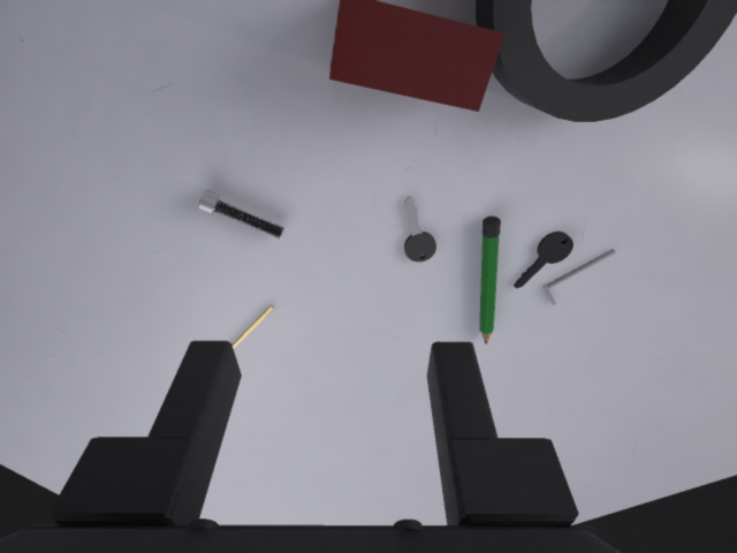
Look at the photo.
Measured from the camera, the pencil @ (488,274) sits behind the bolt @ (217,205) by 3.7cm.
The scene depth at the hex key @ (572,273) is 26.3cm.
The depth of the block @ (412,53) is 15.0cm.
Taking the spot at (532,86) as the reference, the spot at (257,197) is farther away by 4.3cm.
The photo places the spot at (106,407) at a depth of 30.1cm.
